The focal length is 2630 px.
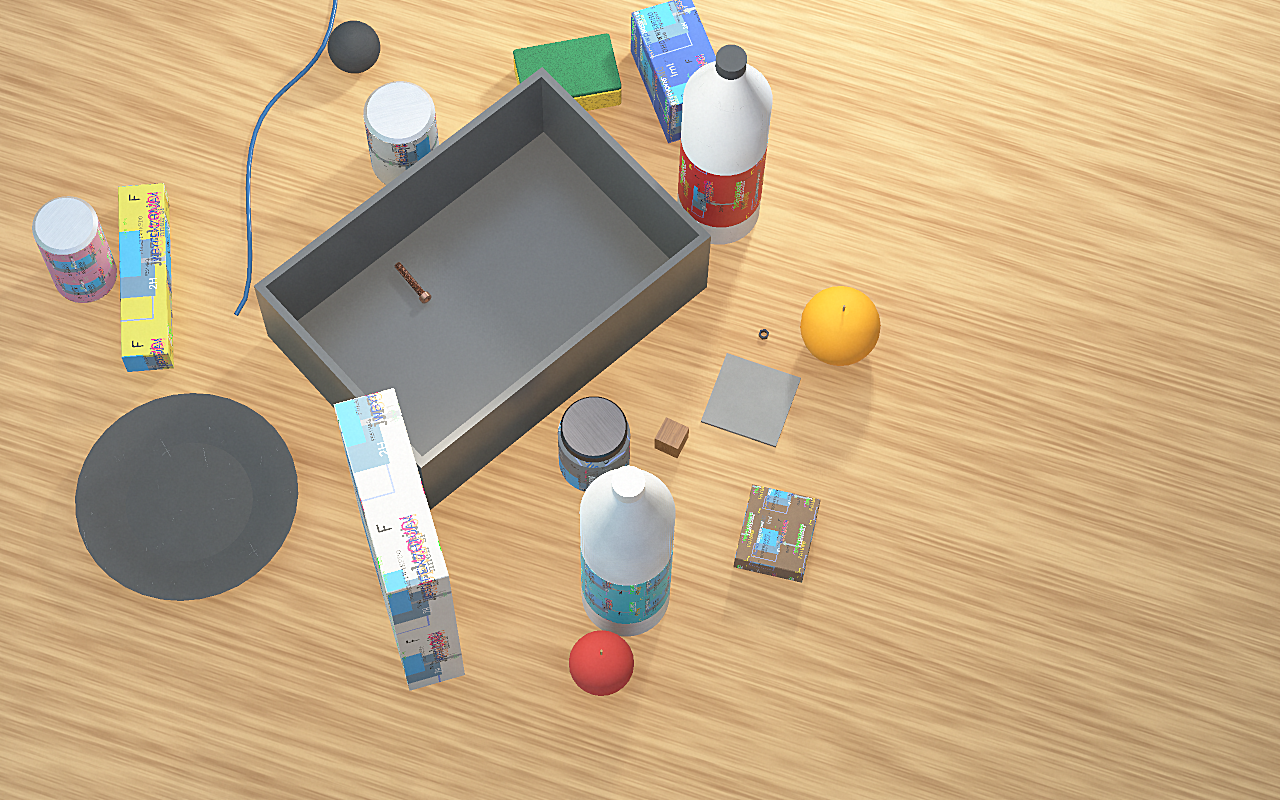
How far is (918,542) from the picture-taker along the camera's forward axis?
2.65 meters

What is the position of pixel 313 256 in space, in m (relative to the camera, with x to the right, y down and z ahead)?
(-0.329, -0.144, 2.652)

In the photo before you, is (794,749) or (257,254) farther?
(257,254)

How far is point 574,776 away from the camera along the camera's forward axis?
2.56 m

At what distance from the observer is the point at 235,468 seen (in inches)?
105.19

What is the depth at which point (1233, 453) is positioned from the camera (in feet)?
8.85

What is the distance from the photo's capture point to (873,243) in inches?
109.67

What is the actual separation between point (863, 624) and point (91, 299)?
0.86 metres

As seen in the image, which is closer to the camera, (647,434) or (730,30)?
(647,434)

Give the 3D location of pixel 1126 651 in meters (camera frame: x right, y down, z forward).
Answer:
(0.482, 0.249, 2.612)

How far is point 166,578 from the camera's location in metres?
2.62

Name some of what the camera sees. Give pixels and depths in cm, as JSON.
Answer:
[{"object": "ball", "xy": [353, 47], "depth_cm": 281.0}, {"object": "can", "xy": [399, 128], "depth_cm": 270.7}]

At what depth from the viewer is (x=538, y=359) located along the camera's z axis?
272.5 centimetres

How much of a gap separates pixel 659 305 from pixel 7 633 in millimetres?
730

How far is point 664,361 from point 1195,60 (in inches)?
26.99

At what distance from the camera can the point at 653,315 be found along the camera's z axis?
270.8cm

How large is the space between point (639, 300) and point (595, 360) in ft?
0.28
